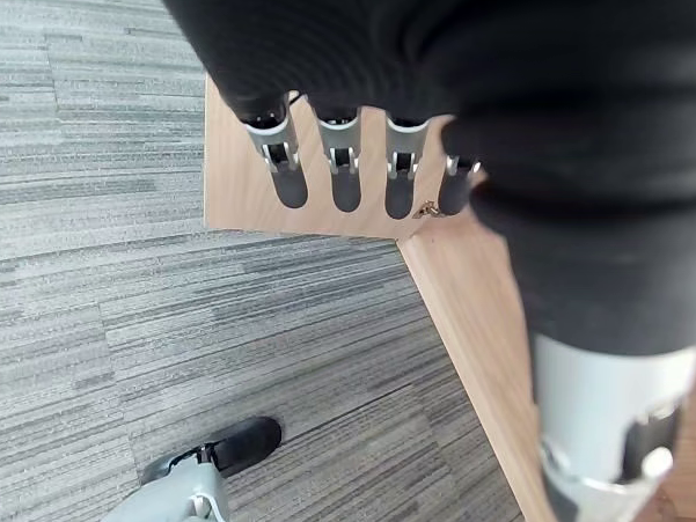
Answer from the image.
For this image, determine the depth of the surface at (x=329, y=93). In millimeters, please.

82

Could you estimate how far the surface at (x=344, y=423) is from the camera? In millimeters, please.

533

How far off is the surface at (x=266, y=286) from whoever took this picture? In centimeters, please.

59

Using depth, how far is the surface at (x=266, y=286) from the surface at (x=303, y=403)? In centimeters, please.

19

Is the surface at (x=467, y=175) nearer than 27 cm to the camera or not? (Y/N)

Y.

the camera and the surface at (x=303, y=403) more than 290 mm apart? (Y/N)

Y.

